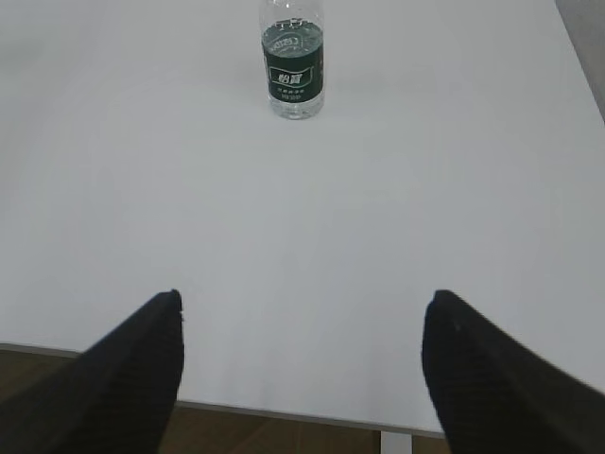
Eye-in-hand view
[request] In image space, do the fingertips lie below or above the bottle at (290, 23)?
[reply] Below
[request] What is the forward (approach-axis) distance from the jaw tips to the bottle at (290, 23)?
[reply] Around 34.4cm
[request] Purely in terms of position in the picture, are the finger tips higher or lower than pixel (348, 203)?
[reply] Lower
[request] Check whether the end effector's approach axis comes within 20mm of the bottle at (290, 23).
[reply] No
